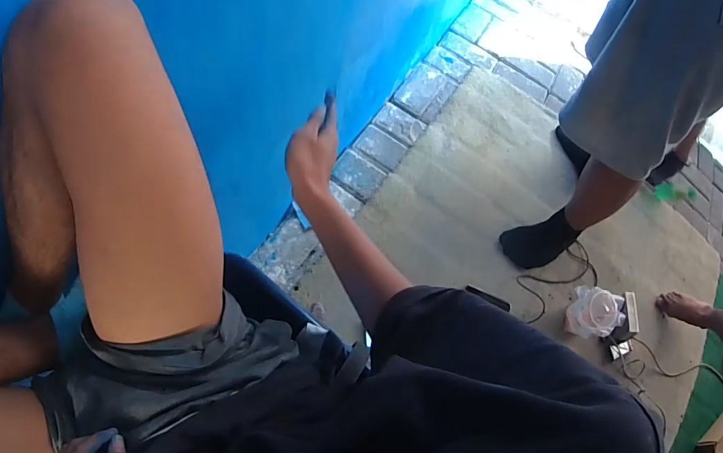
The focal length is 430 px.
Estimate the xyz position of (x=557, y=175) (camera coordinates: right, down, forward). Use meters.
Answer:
(0.616, -0.139, 1.239)

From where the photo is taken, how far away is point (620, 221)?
1.198m

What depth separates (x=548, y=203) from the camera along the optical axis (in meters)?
1.177

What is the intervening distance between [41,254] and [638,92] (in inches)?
35.92

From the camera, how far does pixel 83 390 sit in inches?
13.56

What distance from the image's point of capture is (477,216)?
3.791 feet

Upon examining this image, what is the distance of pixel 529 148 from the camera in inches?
50.82

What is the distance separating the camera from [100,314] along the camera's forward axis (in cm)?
35.9

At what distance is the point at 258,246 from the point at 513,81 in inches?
40.06

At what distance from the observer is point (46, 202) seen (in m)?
0.301

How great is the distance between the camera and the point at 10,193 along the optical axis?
29.5 cm

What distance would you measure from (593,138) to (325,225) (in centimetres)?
57.5

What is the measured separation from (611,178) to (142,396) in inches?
39.17

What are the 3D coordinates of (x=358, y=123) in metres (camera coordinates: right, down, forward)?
(-0.004, -0.279, 1.158)

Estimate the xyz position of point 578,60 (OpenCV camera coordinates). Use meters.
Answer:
(0.936, -0.631, 1.531)

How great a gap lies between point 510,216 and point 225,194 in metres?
0.783

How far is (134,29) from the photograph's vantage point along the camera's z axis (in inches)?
9.73
